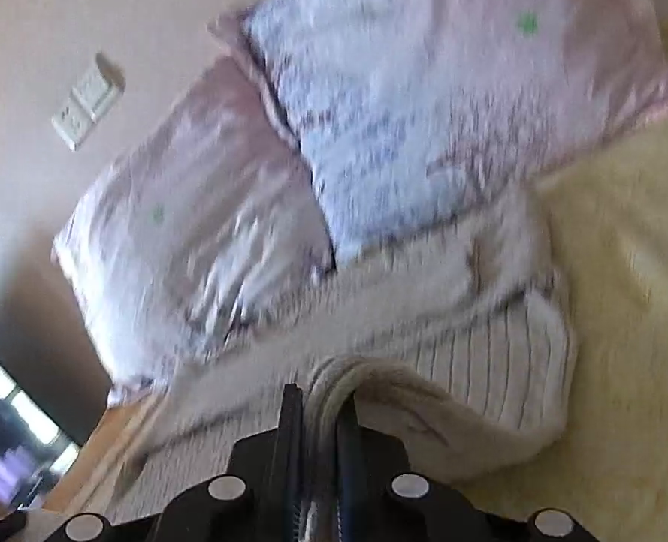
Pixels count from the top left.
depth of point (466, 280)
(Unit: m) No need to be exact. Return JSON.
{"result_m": 0.35}
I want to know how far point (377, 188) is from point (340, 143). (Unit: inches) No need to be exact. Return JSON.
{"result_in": 3}
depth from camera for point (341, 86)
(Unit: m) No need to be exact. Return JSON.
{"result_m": 0.49}
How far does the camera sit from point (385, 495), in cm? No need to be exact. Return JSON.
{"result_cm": 8}
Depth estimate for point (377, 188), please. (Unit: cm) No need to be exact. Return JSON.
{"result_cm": 48}
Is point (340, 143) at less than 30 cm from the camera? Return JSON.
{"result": false}
